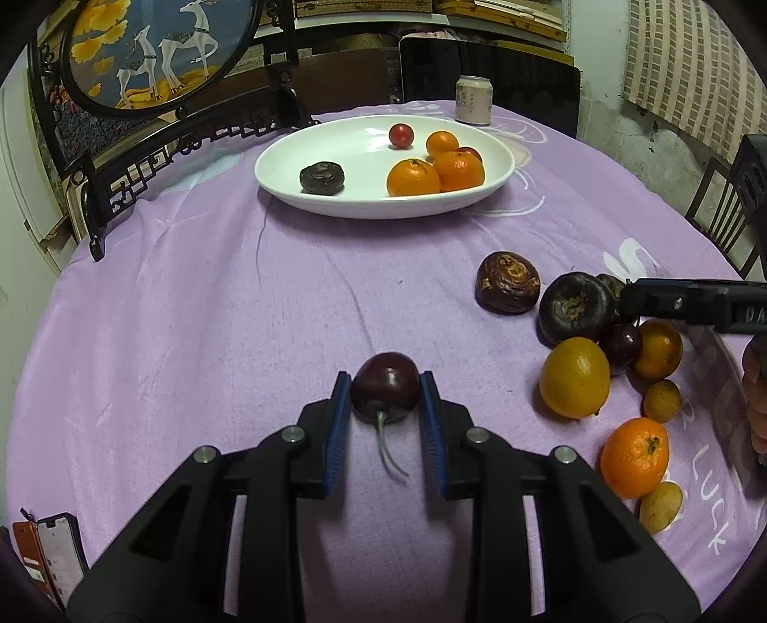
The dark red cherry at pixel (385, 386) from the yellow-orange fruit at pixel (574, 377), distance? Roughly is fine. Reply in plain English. About 79 millimeters.
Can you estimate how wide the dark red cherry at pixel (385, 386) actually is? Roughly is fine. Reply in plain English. The dark red cherry at pixel (385, 386): about 26 millimeters.
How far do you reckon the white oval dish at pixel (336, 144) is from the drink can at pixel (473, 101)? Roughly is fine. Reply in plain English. Looks like 264 millimeters.
